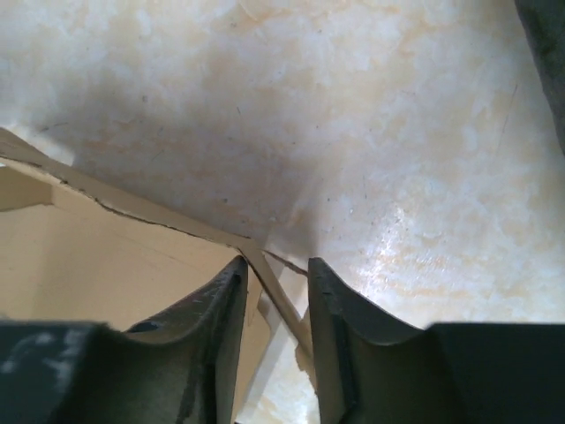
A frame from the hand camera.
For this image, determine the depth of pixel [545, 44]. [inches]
9.0 inches
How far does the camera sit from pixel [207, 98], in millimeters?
361 millimeters
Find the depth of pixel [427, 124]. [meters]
0.336 meters
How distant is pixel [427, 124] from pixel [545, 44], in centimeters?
11.6 centimeters
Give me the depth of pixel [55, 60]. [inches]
14.8 inches
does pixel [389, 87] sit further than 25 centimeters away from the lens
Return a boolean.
true
